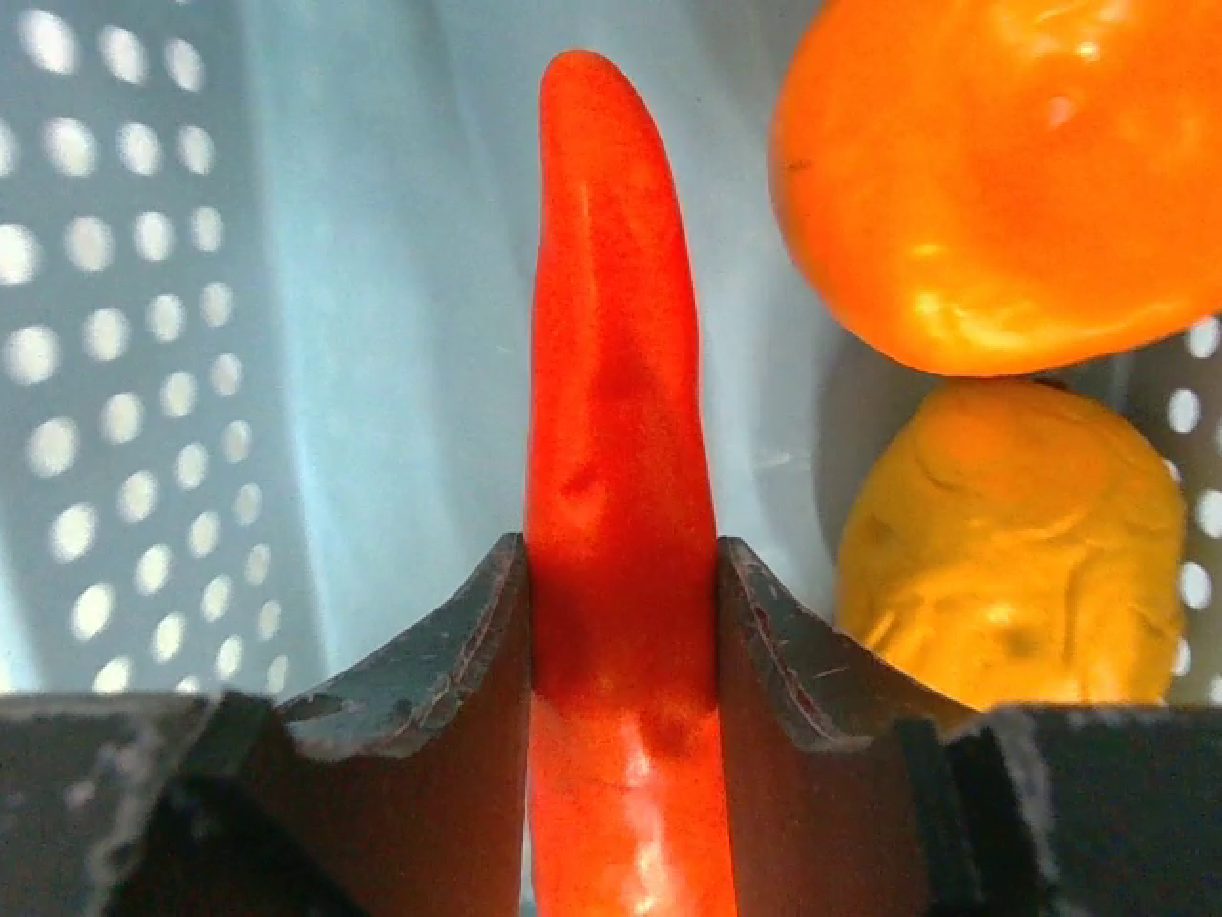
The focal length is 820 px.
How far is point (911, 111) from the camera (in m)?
0.117
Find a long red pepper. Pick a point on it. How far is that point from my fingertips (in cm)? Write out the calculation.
Where the fingertips would meet: at (629, 557), depth ≈ 14.9 cm
Long red pepper: at (629, 797), depth ≈ 12.7 cm
Forward = object depth - fingertip depth = 12.7 - 14.9 = -2.2 cm
Right of the fingertips ≈ 0.0 cm
Down from the fingertips ≈ 3.5 cm
Straight-line distance = sqrt(forward^2 + right^2 + down^2) = sqrt((-2.2)^2 + 0.0^2 + 3.5^2) = 4.1 cm
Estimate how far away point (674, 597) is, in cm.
12.3
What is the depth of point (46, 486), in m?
0.132
